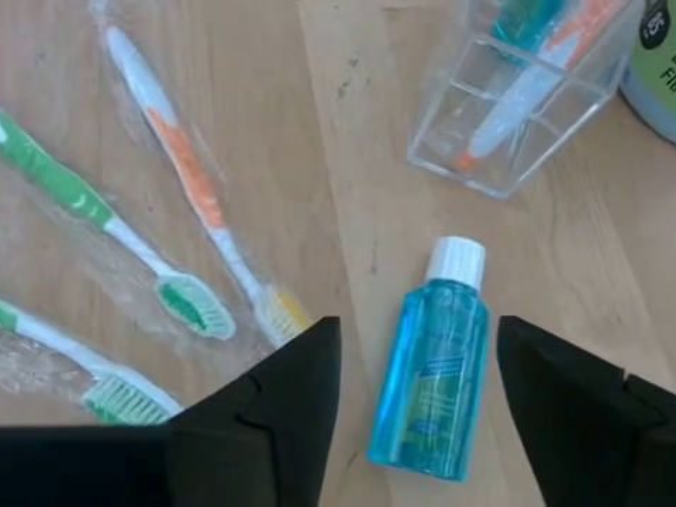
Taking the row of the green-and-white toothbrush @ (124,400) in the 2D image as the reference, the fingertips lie above it.
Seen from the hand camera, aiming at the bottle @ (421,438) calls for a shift down.
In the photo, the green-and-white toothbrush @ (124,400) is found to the left of the gripper.
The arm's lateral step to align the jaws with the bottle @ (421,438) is 0.5 centimetres to the right.
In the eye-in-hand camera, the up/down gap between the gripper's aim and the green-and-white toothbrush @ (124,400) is 4.1 centimetres down.
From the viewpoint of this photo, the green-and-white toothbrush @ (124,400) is 14.8 centimetres away.
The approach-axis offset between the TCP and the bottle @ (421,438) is 2.6 centimetres.
